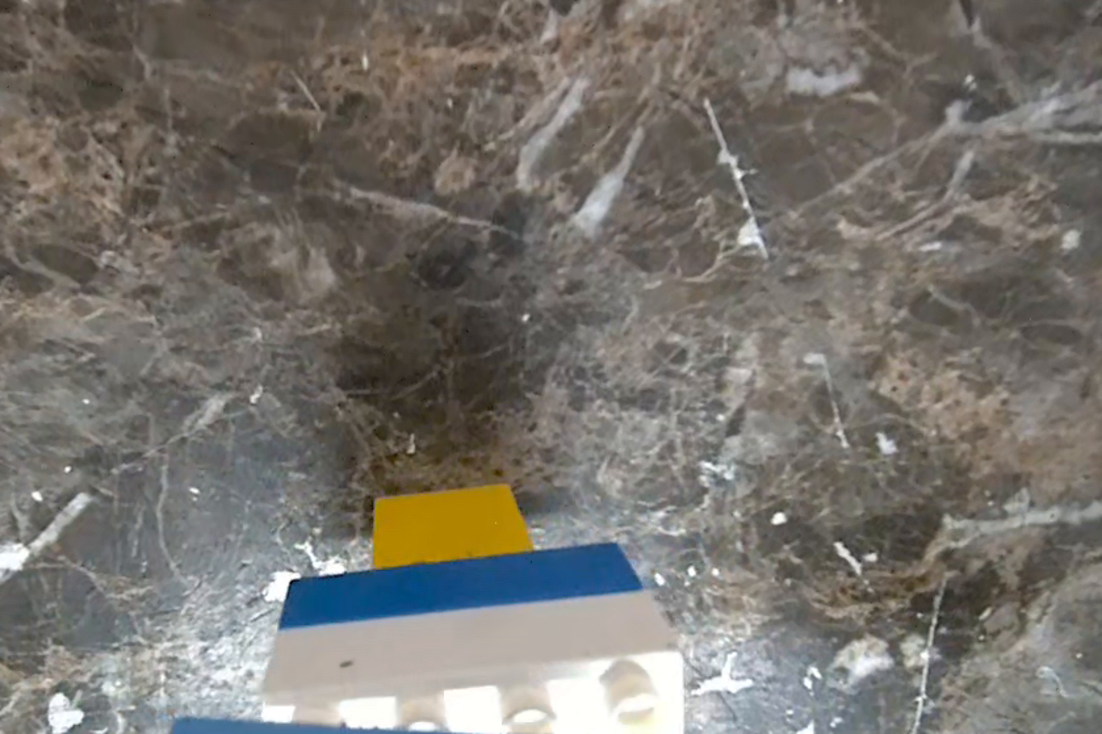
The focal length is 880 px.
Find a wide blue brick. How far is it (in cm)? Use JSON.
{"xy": [562, 573], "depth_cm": 15.6}
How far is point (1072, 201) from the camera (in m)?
0.197
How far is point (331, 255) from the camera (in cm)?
19.1
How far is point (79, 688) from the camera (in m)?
0.214
